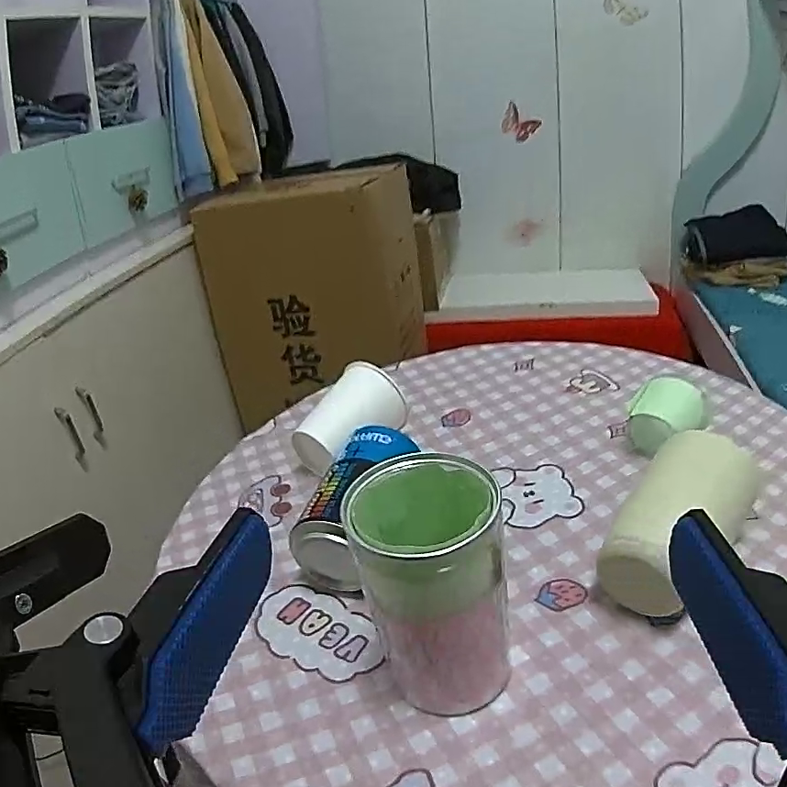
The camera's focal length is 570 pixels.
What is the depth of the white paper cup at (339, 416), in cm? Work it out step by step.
Physical size: about 10.2 cm
Opposite edges: (293, 444), (395, 384)
Size in the image = sqrt((395 - 293)^2 + (444 - 384)^2) = 118 px
Depth = focal length * physical size / size in the image = 570 * 10.2 / 118 = 49.3 cm
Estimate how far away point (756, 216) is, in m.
1.515
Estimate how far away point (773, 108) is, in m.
1.511
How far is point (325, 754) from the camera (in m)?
0.243
